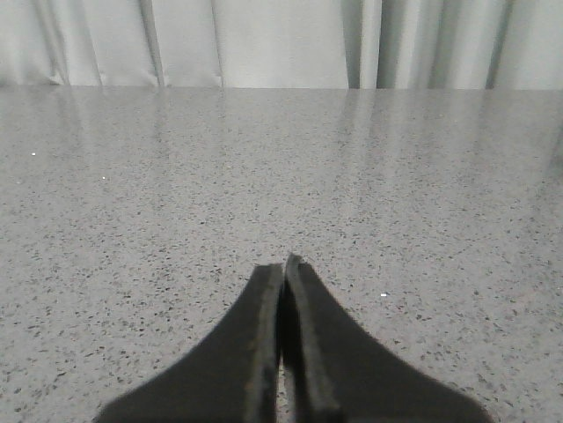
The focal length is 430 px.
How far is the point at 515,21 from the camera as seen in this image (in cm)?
66.8

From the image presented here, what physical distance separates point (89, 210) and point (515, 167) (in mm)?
358

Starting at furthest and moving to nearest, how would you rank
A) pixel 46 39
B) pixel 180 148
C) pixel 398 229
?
1. pixel 46 39
2. pixel 180 148
3. pixel 398 229

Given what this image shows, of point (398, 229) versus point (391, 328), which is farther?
point (398, 229)

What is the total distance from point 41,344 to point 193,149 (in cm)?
25.3

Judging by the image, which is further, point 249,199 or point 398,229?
point 249,199

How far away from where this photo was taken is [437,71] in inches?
27.72

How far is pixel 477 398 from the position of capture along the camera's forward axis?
0.573 ft

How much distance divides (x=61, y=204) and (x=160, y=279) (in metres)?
0.128

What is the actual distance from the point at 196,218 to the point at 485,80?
0.576 metres

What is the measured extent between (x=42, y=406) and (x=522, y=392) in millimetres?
192

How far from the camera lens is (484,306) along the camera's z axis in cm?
22.4

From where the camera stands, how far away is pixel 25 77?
652 mm

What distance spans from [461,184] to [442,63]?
40.7 cm

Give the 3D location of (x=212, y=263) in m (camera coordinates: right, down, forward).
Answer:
(-0.041, 0.042, 0.254)

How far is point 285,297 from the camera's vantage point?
10.5 centimetres

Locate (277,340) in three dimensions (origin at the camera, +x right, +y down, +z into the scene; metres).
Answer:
(-0.001, 0.031, 0.091)

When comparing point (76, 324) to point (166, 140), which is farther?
point (166, 140)

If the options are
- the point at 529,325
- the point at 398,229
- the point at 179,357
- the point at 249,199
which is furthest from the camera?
the point at 249,199

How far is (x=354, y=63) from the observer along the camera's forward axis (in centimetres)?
66.8

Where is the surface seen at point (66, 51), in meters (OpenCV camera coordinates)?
(-0.318, -0.207, 0.641)

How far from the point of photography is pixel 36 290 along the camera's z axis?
23.1 centimetres

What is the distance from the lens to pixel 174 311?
21.7 centimetres
